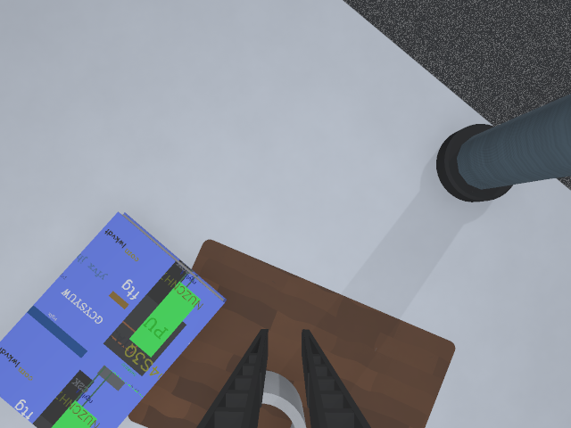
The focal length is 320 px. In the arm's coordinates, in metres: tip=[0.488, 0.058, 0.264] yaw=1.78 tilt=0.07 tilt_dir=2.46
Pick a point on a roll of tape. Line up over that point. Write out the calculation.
Roll of tape: at (284, 398)
Where the gripper would land: (275, 272)
Offset right in the picture ≈ 0.009 m
Offset up in the picture ≈ -0.117 m
Picture right, in the arm's axes = (cos(yaw), sin(yaw)) = (cos(1.78), sin(1.78)) = (-0.208, 0.978)
Picture up, in the arm's axes = (-sin(yaw), cos(yaw)) = (-0.978, -0.208)
Move = offset right * picture right + offset up * picture up = 0.009 * (-0.208, 0.978) + (-0.117) * (-0.978, -0.208) = (0.113, 0.033) m
New position = tip + move = (0.488, 0.058) + (0.113, 0.033) = (0.601, 0.091) m
Length of the move = sqrt(0.113^2 + 0.033^2) = 0.118 m
Lined up before moving (within 0.02 m)? 0.118 >= 0.02, so no
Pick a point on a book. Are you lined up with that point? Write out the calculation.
Book: at (103, 331)
Where the gripper would land: (275, 272)
Offset right in the picture ≈ -0.183 m
Offset up in the picture ≈ -0.060 m
Picture right, in the arm's axes = (cos(yaw), sin(yaw)) = (cos(1.78), sin(1.78)) = (-0.208, 0.978)
Picture up, in the arm's axes = (-sin(yaw), cos(yaw)) = (-0.978, -0.208)
Move = offset right * picture right + offset up * picture up = -0.183 * (-0.208, 0.978) + (-0.060) * (-0.978, -0.208) = (0.097, -0.166) m
New position = tip + move = (0.488, 0.058) + (0.097, -0.166) = (0.585, -0.108) m
Length of the move = sqrt(0.097^2 + (-0.166)^2) = 0.192 m
Lined up (within 0.02 m)? 0.192 >= 0.02, so no
